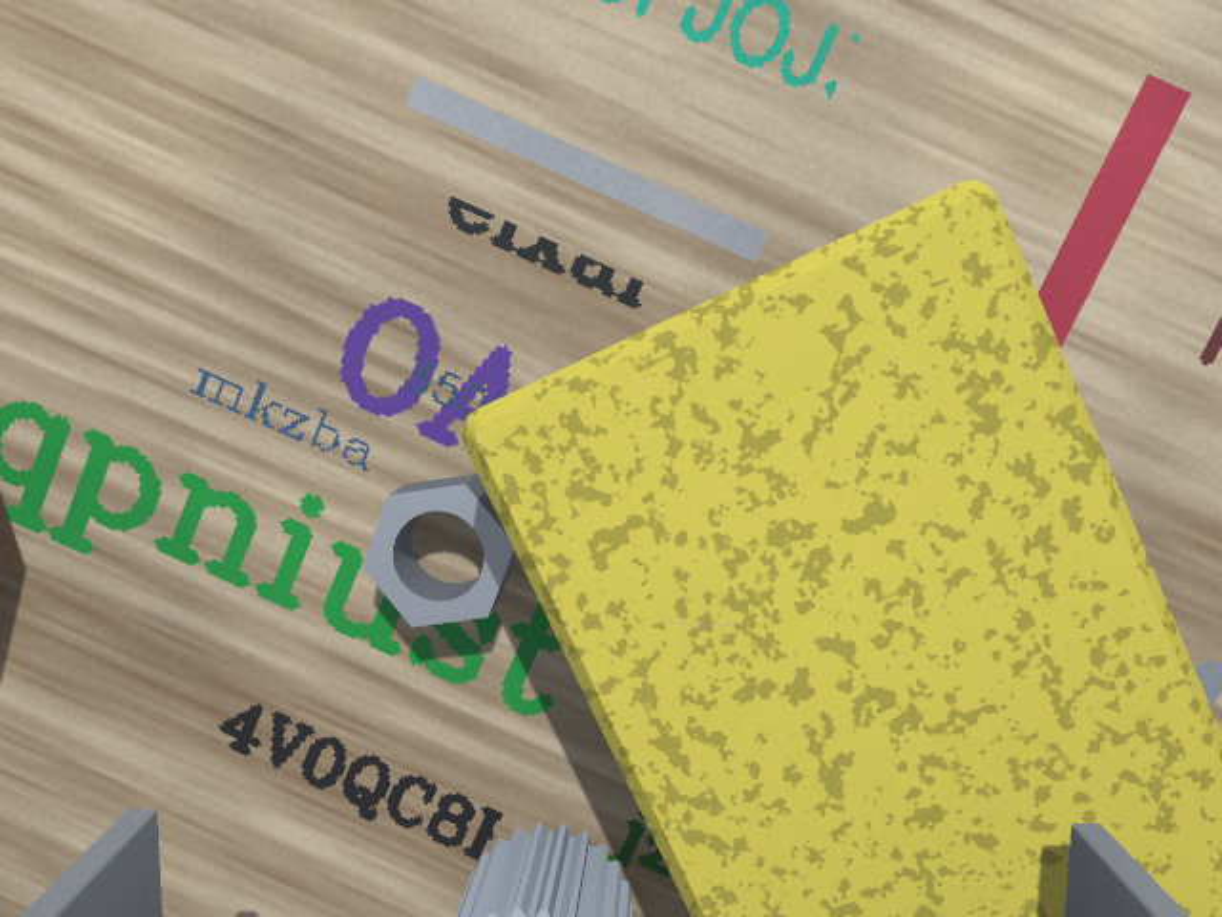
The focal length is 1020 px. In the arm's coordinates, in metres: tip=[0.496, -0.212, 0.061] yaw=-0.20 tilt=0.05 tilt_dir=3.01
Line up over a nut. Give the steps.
Nut: pixel (407, 572)
Going straight down, the gripper lands at: (628, 757)
Gap right in the image ≈ -0.033 m
Gap up in the image ≈ 0.030 m
Image right, in the arm's axes = (cos(yaw), sin(yaw)) = (cos(-0.20), sin(-0.20)) = (0.980, -0.199)
Image up, in the arm's axes = (-sin(yaw), cos(yaw)) = (0.199, 0.980)
Move = gap right × image right + gap up × image up = -0.033 × (0.980, -0.199) + 0.030 × (0.199, 0.980) = (-0.026, 0.036) m
Target = tip + move = (0.496, -0.212) + (-0.026, 0.036) = (0.470, -0.176) m
Distance to move = √((-0.026)² + 0.036²) = 0.044 m
Lined up before the move (within 0.02 m)? 0.044 ≥ 0.02, so no
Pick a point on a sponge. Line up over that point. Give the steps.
Sponge: pixel (862, 589)
Going straight down, the gripper lands at: (628, 757)
Gap right in the image ≈ 0.028 m
Gap up in the image ≈ 0.036 m
Image right, in the arm's axes = (cos(yaw), sin(yaw)) = (cos(-0.20), sin(-0.20)) = (0.980, -0.199)
Image up, in the arm's axes = (-sin(yaw), cos(yaw)) = (0.199, 0.980)
Move = gap right × image right + gap up × image up = 0.028 × (0.980, -0.199) + 0.036 × (0.199, 0.980) = (0.035, 0.030) m
Target = tip + move = (0.496, -0.212) + (0.035, 0.030) = (0.531, -0.182) m
Distance to move = √(0.035² + 0.030²) = 0.046 m
Lined up before the move (within 0.02 m)? 0.046 ≥ 0.02, so no
